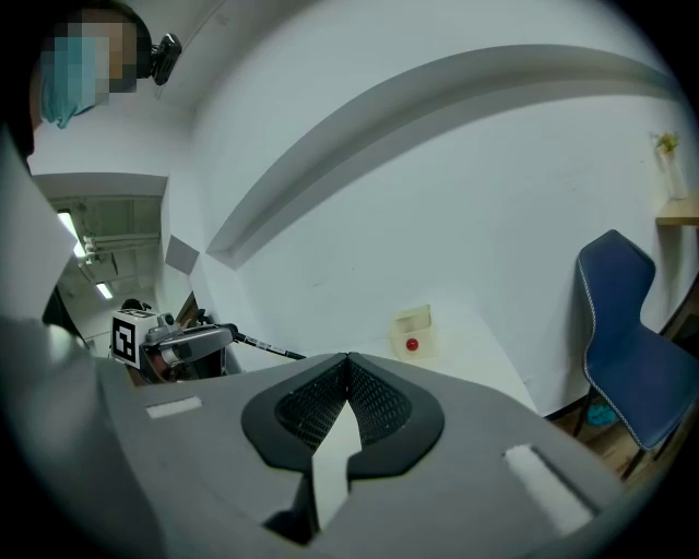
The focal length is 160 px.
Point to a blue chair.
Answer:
[628, 351]

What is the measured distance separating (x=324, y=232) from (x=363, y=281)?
23.3cm

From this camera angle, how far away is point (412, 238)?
485 millimetres

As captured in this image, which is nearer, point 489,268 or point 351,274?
point 489,268

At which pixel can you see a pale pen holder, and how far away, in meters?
(414, 321), 0.422 meters

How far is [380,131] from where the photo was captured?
45.2 centimetres

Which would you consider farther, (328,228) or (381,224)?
(328,228)

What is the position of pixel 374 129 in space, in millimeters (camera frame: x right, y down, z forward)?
(80, -500, 457)

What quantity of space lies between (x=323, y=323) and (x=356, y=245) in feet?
1.182

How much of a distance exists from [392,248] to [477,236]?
0.856 ft

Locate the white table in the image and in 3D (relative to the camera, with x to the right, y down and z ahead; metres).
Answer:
(480,355), at (0.276, 0.173, 0.279)

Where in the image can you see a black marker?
(268, 348)

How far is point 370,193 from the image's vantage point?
1.678 ft

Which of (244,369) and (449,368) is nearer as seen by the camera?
(449,368)

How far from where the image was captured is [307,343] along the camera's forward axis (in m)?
0.747

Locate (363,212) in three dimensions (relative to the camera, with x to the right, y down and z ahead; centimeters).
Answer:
(4.1, -20.9, 53.3)

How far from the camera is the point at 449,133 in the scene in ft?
1.217

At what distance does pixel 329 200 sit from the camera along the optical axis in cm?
57.6

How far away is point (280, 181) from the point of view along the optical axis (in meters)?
0.566

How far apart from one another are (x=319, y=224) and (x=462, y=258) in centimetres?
50.4

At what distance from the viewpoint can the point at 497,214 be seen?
0.367m
